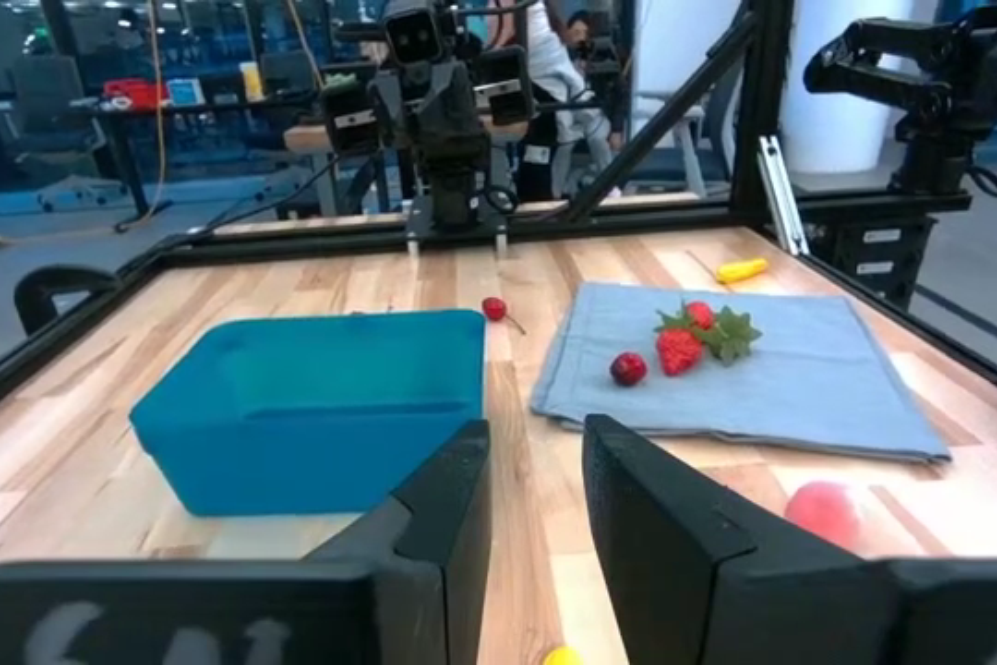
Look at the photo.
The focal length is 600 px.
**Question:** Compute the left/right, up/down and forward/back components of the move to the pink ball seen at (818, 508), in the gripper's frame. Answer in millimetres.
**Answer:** 152 right, 118 down, 143 forward

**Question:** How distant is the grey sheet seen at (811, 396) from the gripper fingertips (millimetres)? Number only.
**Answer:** 356

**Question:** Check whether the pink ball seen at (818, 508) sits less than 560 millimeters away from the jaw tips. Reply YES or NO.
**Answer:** YES

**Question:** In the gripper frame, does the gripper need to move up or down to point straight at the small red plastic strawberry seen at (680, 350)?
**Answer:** down

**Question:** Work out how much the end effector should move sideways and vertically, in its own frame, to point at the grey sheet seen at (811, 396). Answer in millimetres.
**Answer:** 210 right, 116 down

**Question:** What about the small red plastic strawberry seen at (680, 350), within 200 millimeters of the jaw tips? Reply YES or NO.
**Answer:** NO

